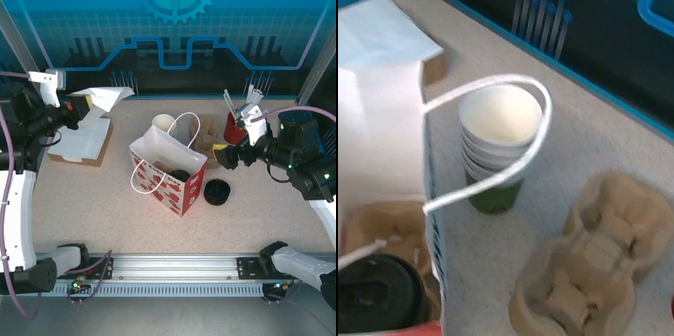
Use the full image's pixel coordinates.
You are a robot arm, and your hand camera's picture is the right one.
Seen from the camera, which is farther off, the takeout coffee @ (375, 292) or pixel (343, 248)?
Pixel (343, 248) is deeper.
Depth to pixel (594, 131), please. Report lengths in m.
That's 0.668 m.
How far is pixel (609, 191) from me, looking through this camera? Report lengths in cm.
49.5 cm, roughly.
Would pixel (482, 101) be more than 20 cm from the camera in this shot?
Yes
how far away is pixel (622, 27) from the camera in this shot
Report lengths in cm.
Pixel (622, 27) sits about 65.2 cm away.
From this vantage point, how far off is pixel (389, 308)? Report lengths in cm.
It's roughly 33.5 cm from the lens.
